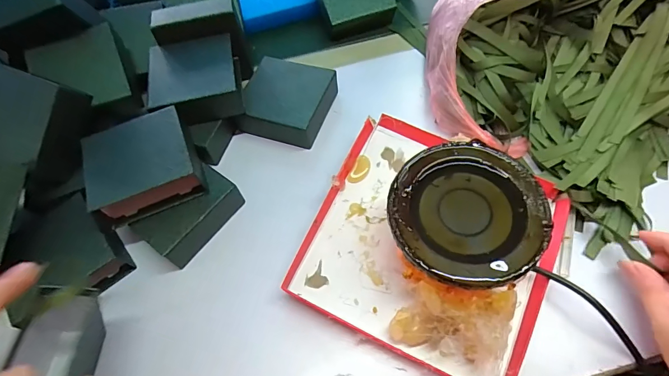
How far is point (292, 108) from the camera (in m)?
0.416
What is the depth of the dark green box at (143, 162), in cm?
36.2
